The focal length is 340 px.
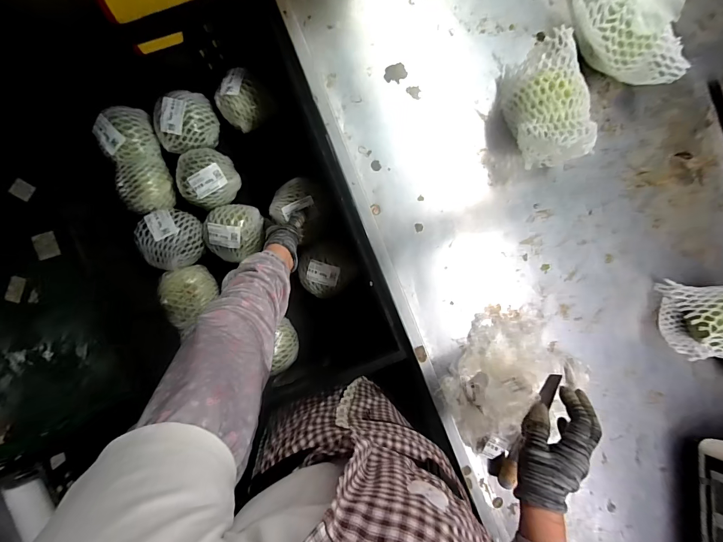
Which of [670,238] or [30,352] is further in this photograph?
[30,352]

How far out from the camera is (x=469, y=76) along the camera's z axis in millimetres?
535

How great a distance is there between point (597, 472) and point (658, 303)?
29.9 centimetres

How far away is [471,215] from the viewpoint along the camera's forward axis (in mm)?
541

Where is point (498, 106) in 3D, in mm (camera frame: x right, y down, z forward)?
(215, -260, 539)

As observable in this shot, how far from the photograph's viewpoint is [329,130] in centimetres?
49.4

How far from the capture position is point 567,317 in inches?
21.86

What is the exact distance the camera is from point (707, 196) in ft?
1.914

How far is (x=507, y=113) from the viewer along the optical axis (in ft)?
1.700

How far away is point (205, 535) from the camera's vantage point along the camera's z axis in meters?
0.174

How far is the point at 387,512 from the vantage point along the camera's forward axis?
23.2cm

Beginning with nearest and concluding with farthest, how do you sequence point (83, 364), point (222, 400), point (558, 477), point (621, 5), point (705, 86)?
point (222, 400)
point (558, 477)
point (621, 5)
point (705, 86)
point (83, 364)

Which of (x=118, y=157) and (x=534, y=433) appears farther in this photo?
(x=118, y=157)

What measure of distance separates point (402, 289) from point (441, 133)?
25.4 cm

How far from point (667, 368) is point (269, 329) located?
647 mm

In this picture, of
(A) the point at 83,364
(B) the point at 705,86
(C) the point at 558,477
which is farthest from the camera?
(A) the point at 83,364

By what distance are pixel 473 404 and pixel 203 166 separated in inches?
23.52

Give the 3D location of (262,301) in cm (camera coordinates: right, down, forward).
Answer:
(-13.0, 4.0, 44.8)

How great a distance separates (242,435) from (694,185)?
2.572 feet

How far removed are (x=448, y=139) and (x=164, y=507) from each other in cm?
54.8

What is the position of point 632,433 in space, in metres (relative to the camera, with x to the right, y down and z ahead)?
(0.452, 0.271, 0.571)

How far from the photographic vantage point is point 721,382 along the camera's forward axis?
581 millimetres
